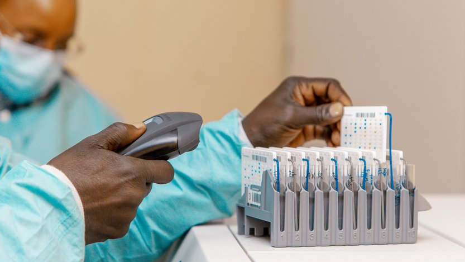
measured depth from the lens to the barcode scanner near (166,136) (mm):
865
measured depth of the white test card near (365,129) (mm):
956
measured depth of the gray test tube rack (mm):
866
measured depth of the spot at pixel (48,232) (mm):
805
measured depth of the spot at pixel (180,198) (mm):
1032
